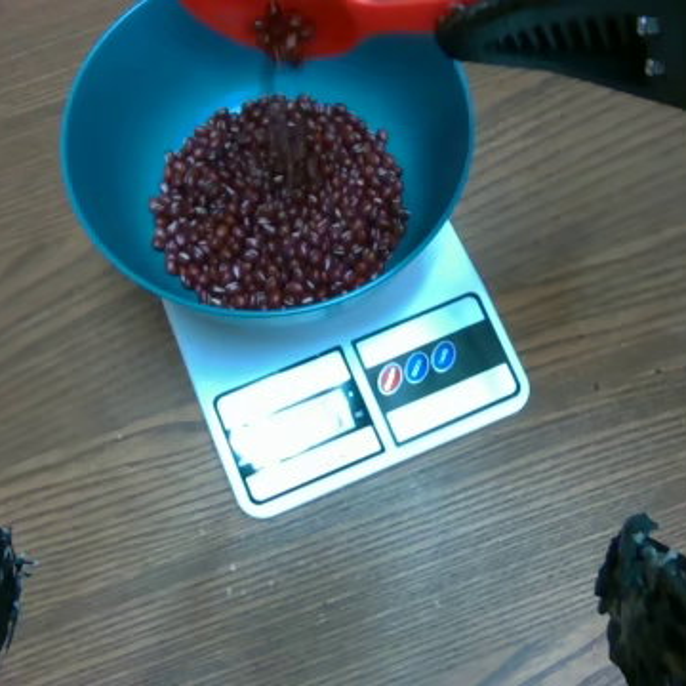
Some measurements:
What movement along the gripper's own three axes takes its tips to the blue bowl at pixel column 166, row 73 (metres)?
left 0.072 meters, up 0.059 meters and forward 0.248 meters

Measure how far the white scale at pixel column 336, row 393 is from the gripper's fingertips. In metres, please.
approximately 0.206 meters

